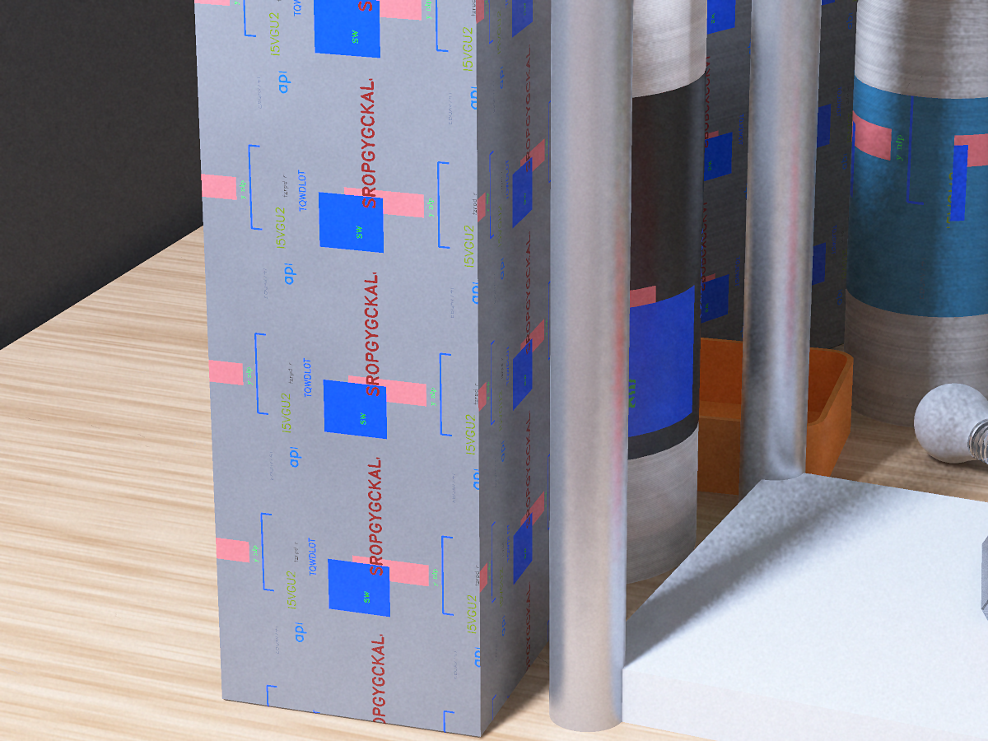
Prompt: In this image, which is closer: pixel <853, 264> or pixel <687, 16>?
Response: Looking at pixel <853, 264> and pixel <687, 16>, what sits nearer the lens is pixel <687, 16>.

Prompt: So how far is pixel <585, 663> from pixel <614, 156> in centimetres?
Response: Measured in 3D, the distance from pixel <585, 663> to pixel <614, 156> is 14.0 cm.

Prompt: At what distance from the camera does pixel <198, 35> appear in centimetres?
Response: The photo places pixel <198, 35> at a depth of 76.9 cm.

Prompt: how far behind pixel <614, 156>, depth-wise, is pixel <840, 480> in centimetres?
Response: From the viewpoint, pixel <840, 480> is farther than pixel <614, 156> by approximately 17.7 cm.

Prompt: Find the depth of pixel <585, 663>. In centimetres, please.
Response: The depth of pixel <585, 663> is 81.0 cm.

